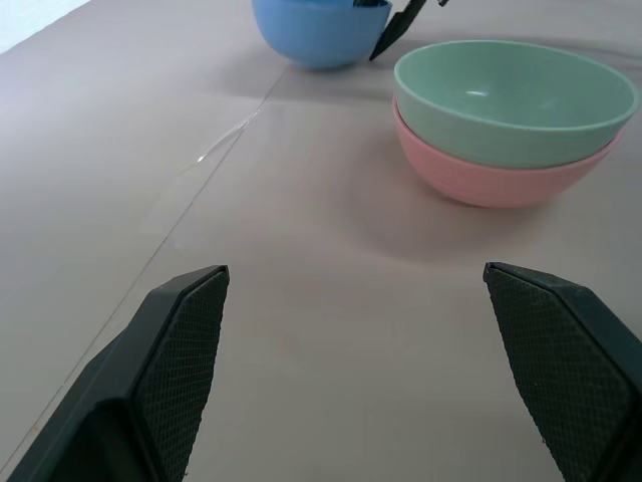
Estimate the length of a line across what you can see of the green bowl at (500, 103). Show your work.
True span ≈ 12.7 cm
Opposite edges: (397, 98), (635, 111)
Apparent span = sqrt((635 - 397)^2 + (111 - 98)^2) = 238 px
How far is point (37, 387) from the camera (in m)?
0.215
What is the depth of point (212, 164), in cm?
33.7
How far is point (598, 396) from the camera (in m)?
0.062
